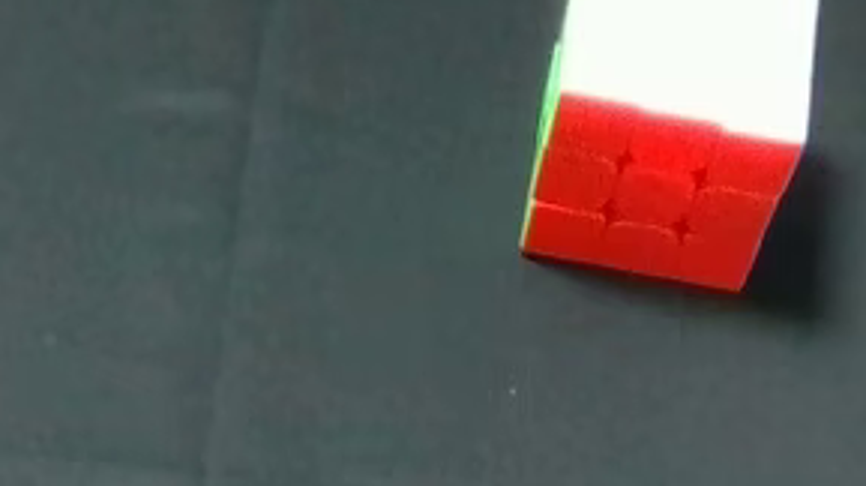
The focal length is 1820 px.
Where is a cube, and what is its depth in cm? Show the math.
Pixel: (675, 127)
Edge pixels: (546, 84), (808, 133)
Apparent span = sqrt((808 - 546)^2 + (133 - 84)^2) = 267 px
True span ≈ 5.8 cm
Depth = focal length * true span / apparent span = 1820 * 5.8 / 267 = 39.5 cm
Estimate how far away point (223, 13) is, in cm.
48.3
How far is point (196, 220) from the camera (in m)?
0.446
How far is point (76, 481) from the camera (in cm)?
40.5
